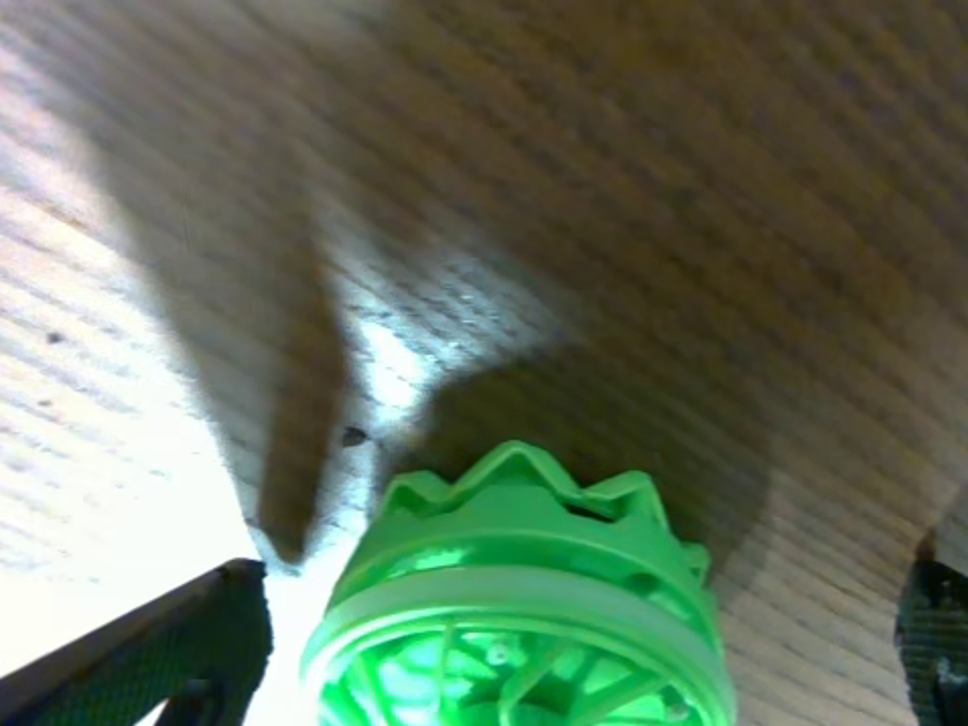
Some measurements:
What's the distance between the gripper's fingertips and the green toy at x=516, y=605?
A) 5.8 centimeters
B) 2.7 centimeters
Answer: B
